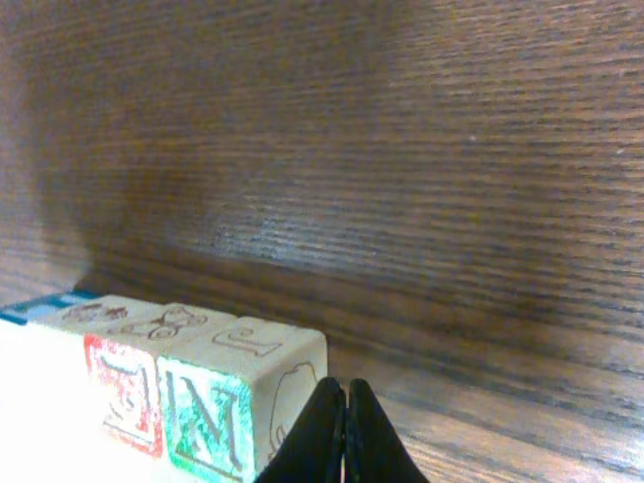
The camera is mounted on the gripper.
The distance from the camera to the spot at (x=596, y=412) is 8.4 cm.
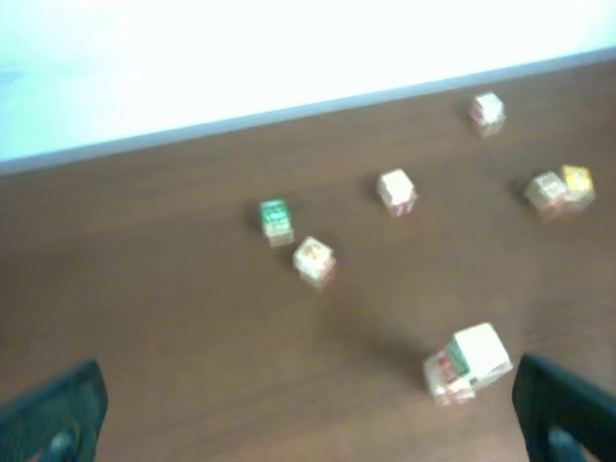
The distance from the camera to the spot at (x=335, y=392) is 40.7 cm.
